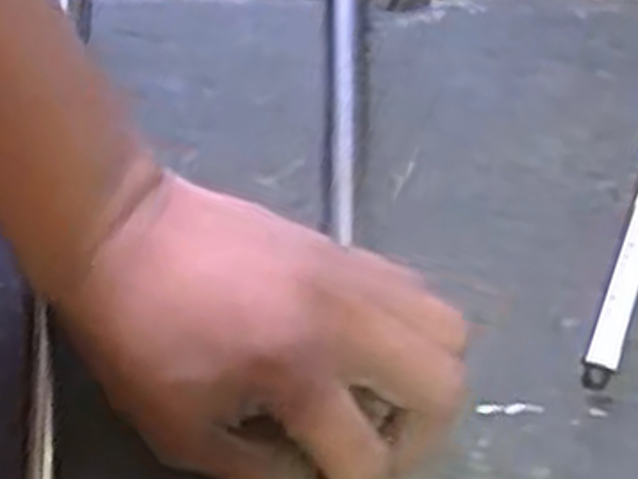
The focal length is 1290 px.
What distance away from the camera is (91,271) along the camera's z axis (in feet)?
1.402

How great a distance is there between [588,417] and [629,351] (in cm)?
3.1

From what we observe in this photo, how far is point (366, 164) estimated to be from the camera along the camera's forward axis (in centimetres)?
53.1

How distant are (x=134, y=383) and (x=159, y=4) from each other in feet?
0.595

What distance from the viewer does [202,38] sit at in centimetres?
54.0

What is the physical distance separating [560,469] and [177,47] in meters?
0.228

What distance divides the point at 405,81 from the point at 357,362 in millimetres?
150

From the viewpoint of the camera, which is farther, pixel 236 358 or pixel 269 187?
pixel 269 187

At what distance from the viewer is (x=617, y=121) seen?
542mm

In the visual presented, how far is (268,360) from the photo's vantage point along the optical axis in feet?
1.376

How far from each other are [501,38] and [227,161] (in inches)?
5.05

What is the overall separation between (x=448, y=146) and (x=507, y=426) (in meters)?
0.116

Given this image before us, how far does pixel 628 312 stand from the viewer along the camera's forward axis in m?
0.512

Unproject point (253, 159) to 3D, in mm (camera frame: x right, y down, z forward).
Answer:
(-27, -33, 525)

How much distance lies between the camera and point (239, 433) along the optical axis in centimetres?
45.4

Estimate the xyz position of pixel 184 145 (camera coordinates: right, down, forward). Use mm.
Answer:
(-55, -39, 526)

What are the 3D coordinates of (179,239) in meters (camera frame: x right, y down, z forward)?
(-0.048, 0.000, 0.445)

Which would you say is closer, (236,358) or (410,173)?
(236,358)

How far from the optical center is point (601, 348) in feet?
1.653

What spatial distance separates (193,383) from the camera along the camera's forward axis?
0.427 m
